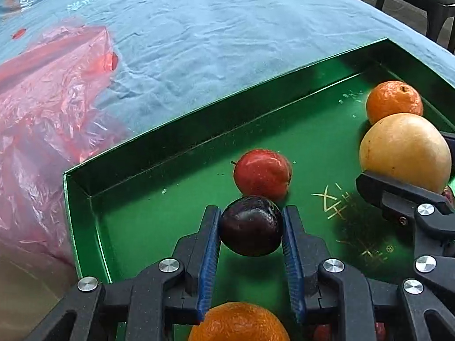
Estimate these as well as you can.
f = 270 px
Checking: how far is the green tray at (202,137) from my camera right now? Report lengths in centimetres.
19.5 cm
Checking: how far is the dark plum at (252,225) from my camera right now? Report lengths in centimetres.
10.2 cm
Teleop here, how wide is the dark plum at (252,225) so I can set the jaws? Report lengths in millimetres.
26 mm
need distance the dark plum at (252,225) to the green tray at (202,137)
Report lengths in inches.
4.2 in
